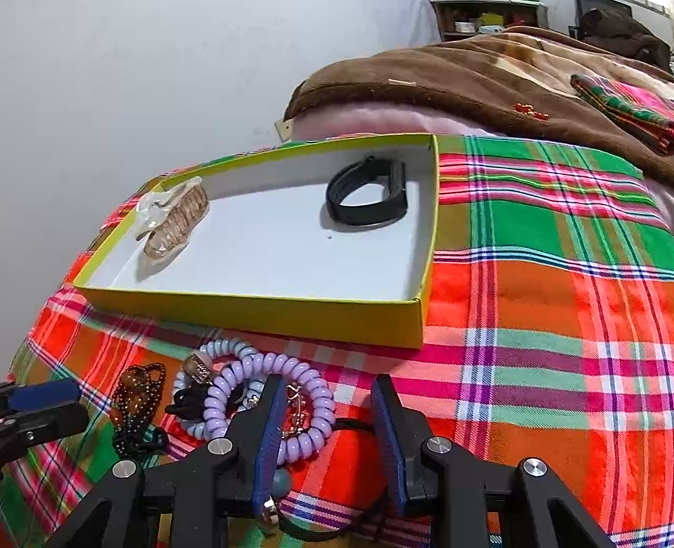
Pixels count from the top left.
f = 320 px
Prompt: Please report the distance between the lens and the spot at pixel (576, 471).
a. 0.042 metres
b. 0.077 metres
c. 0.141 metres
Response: b

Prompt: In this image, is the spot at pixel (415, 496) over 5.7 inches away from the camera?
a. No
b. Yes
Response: a

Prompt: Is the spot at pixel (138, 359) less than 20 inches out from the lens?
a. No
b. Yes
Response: b

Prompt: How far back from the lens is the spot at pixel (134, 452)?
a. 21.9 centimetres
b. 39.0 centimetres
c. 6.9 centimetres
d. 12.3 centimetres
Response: d

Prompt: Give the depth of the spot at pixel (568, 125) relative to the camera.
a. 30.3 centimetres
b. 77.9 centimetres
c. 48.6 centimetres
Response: a

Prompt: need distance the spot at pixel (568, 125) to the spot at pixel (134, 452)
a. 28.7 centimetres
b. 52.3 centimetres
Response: b

